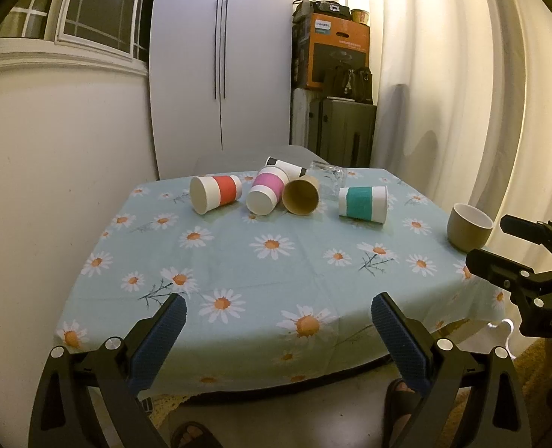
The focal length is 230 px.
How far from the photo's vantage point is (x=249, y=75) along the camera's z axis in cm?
135.9

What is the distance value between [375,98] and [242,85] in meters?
0.880

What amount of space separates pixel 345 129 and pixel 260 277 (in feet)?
3.763

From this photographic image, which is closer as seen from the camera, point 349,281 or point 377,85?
point 349,281

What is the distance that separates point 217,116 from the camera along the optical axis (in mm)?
1463

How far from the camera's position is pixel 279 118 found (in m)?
1.566

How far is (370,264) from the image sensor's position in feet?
1.057

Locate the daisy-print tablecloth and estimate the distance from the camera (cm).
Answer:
(242, 273), 30.8 cm

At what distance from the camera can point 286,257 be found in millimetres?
339

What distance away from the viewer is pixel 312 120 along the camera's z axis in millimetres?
1332

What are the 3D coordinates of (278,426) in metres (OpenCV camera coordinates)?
(0.003, 0.494, 0.409)

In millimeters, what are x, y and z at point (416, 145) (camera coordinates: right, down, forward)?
(699, -399, 963)

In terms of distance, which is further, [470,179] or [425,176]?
[425,176]

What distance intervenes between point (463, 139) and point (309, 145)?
93.9cm

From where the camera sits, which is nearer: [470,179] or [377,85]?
[470,179]

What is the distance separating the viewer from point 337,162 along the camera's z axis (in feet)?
4.236

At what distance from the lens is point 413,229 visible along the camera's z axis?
0.407 meters

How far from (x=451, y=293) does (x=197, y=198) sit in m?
0.486
